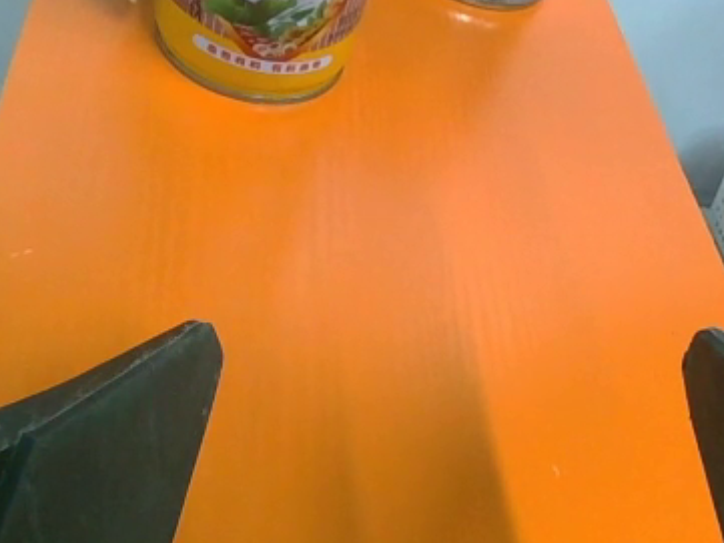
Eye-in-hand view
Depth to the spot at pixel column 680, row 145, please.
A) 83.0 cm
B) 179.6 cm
A

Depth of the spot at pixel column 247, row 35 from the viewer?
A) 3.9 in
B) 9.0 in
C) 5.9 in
B

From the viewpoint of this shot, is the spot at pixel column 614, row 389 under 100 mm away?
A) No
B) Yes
A

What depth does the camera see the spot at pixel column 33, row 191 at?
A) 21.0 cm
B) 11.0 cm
A

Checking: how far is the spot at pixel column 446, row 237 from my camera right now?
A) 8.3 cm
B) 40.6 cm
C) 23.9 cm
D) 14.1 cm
C

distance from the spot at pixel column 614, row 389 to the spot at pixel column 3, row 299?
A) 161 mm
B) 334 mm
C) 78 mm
A

